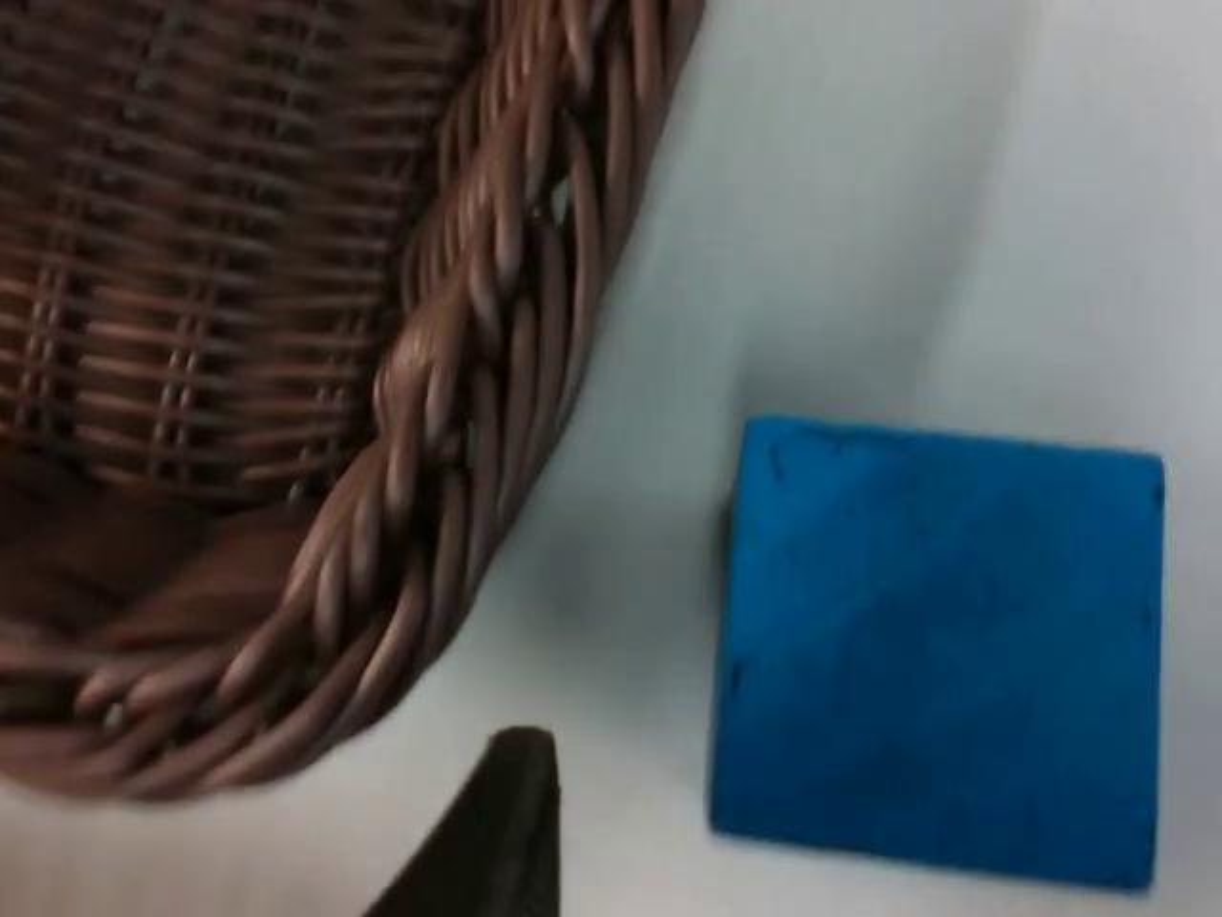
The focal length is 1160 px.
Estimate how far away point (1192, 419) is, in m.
0.187
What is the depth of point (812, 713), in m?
0.133
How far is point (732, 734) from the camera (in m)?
0.133
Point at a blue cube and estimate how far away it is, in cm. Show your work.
Pixel: (936, 650)
Edge pixels: (720, 631), (1159, 675)
Size in the image = √((1159 − 720)² + (675 − 631)²) = 441 px
True size ≈ 4.9 cm
Distance = focal length × true size / size in the image = 1160 × 4.9 / 441 = 12.9 cm
